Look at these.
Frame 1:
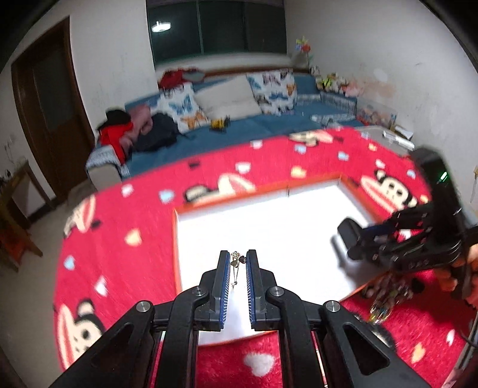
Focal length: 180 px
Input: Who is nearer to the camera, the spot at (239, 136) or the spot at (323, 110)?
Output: The spot at (239, 136)
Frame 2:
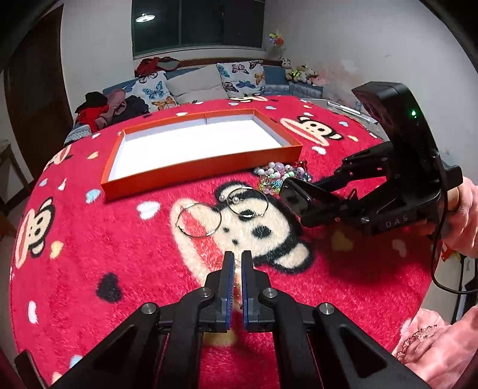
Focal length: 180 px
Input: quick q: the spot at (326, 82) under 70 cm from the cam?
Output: No
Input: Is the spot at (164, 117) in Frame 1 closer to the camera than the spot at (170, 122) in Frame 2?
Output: No
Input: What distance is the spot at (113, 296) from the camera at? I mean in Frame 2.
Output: About 12.9 cm
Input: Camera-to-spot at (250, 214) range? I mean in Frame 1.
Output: About 28.6 cm
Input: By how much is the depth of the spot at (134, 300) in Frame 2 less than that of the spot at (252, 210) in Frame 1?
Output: 15.9 cm
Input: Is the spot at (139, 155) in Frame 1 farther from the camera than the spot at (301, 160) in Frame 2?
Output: Yes
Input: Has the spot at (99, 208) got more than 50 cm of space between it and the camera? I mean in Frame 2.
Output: No
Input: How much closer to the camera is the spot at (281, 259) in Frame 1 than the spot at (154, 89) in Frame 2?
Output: 107.6 cm
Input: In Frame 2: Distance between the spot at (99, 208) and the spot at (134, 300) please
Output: About 14.5 cm
